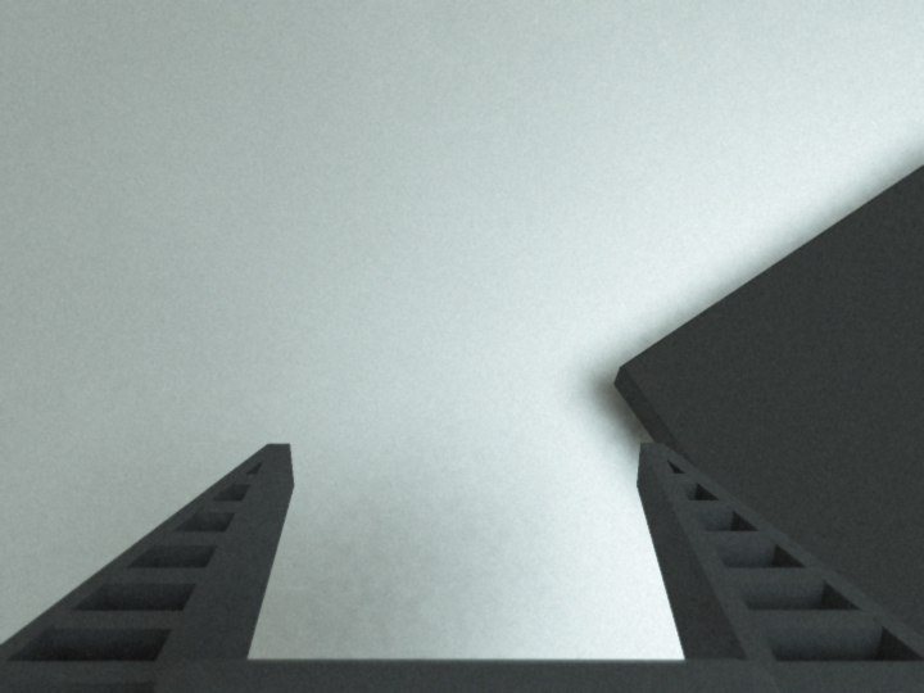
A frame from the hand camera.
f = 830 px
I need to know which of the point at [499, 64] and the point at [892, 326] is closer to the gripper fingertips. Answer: the point at [892, 326]
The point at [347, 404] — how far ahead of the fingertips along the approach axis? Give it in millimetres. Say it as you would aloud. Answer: ninety-one millimetres
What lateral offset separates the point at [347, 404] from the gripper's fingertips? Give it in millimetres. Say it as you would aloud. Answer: left by thirty-five millimetres
